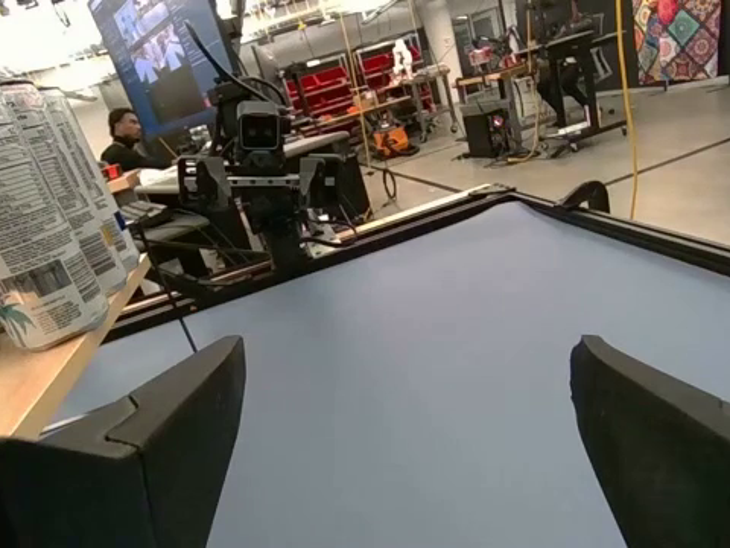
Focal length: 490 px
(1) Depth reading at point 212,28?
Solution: It's 108.1 centimetres away.
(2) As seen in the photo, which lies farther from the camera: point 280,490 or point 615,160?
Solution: Point 615,160 is more distant.
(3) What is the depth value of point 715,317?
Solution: 41.1 centimetres, roughly.
